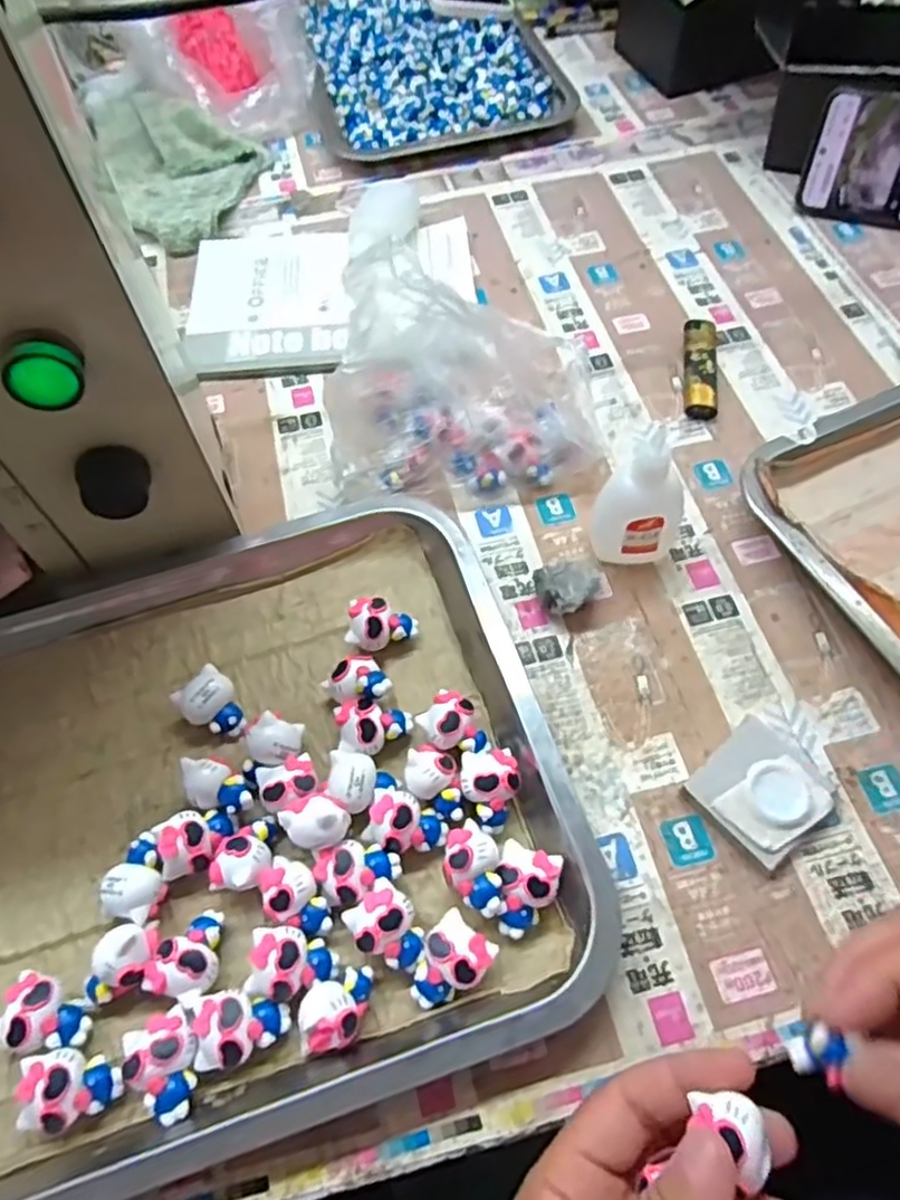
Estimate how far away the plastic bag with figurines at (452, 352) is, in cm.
39.5
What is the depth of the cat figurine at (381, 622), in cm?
36.6
